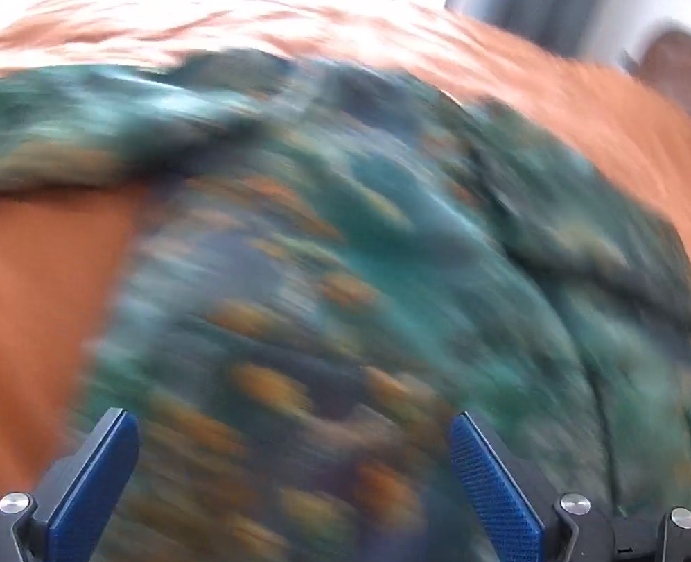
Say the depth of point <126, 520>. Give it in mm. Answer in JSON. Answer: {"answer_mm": 112}
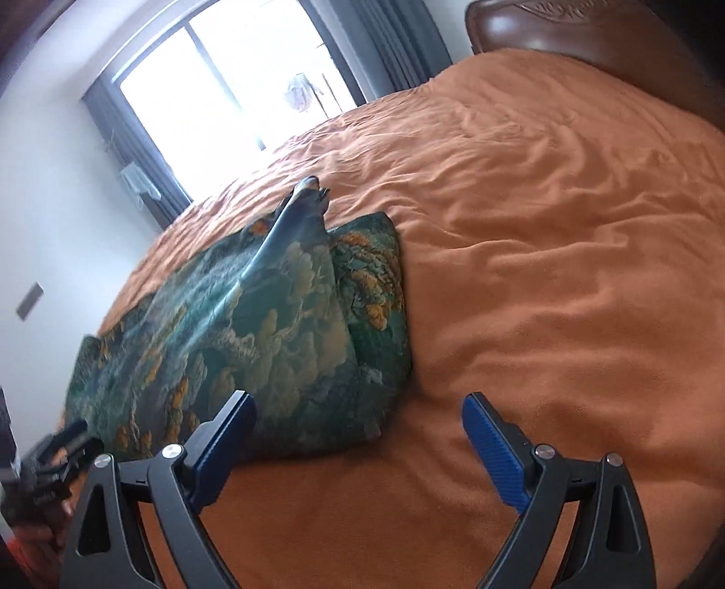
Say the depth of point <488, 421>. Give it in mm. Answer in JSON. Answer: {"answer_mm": 86}
